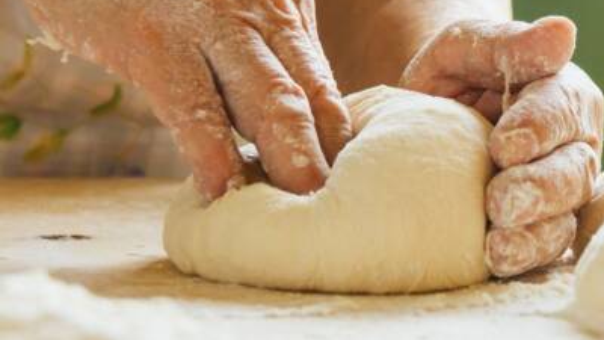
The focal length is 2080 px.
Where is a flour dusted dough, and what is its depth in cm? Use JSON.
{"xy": [358, 209], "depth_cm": 89.0}
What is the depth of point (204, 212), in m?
0.913
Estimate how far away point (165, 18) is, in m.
0.922
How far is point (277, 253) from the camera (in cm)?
88.9
